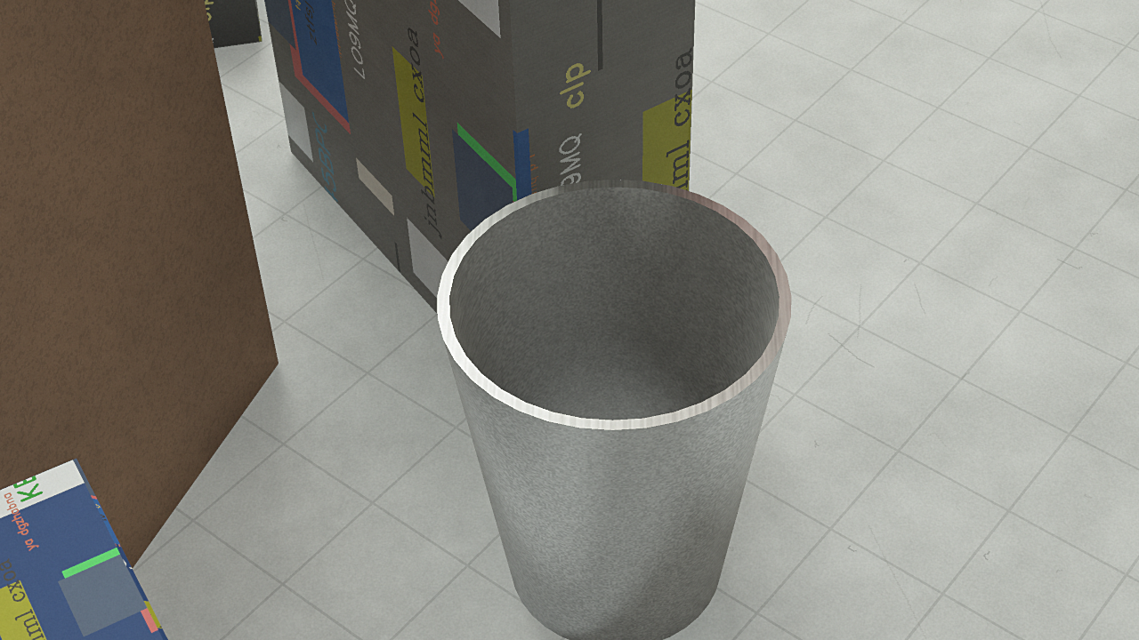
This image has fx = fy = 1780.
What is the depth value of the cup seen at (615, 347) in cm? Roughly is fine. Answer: approx. 50 cm
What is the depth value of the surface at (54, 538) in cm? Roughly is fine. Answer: approx. 32 cm
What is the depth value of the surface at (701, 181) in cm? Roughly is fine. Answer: approx. 63 cm
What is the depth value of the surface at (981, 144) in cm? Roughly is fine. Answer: approx. 64 cm
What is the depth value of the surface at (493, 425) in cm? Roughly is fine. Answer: approx. 43 cm
